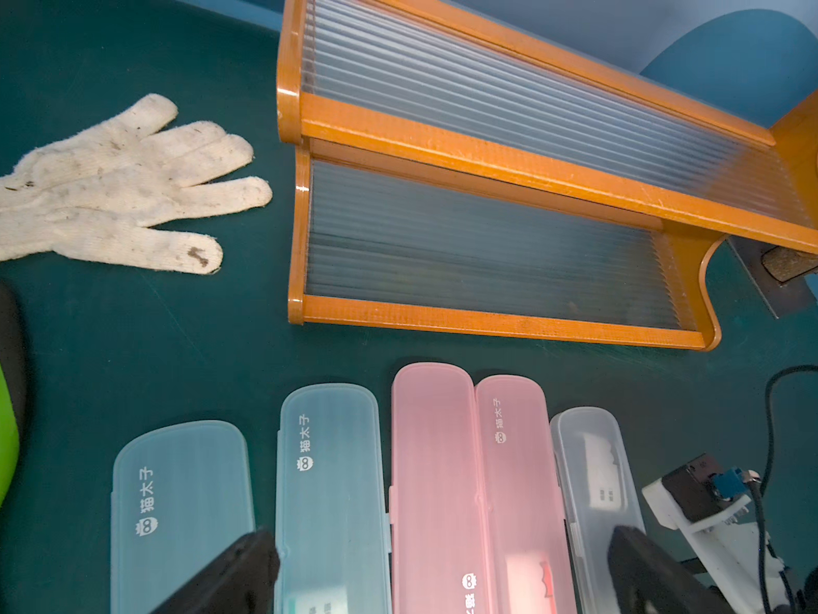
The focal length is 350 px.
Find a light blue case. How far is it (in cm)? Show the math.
Location: (333, 522)
Edges: (276, 503), (384, 503)
Size in pixels = 384 - 276 = 108 px
Actual size ≈ 7.4 cm
Distance = focal length × actual size / size in pixels = 350 × 7.4 / 108 = 24.0 cm
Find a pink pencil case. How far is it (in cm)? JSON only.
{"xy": [482, 563], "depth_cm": 27.0}
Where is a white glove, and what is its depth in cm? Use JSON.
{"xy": [81, 200], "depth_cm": 26.7}
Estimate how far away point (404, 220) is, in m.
0.355
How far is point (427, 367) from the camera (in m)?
0.307
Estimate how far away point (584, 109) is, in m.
0.278
